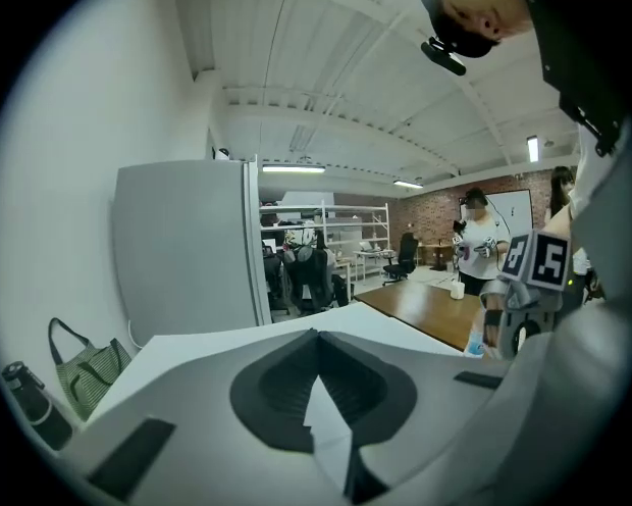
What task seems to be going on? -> Handling a thin white item with a gripper
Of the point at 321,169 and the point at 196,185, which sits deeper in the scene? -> point at 321,169
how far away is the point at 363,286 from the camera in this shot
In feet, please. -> 11.2
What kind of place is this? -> It is an indoor workspace with white walls, a brick wall at the back and a high white ceiling.
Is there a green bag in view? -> Yes, a green bag with dark handles is on the left.
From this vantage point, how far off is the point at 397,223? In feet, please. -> 17.3
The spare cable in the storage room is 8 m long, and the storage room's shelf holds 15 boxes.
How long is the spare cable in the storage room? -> The spare cable is 8 m long.
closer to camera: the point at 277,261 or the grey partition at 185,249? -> grey partition at 185,249
